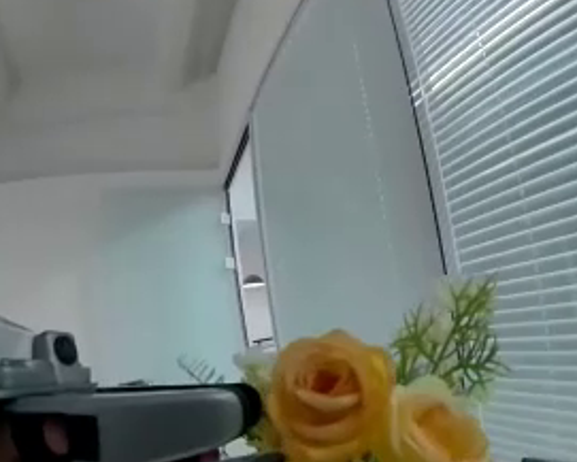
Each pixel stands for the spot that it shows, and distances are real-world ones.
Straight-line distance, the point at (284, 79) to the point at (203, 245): 1.48m.
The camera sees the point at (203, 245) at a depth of 2.50m.
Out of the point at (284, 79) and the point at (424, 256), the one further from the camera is the point at (284, 79).
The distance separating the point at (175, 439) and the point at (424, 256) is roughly 0.57m.
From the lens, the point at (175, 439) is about 0.11m away.
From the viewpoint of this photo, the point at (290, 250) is 1.28m away.
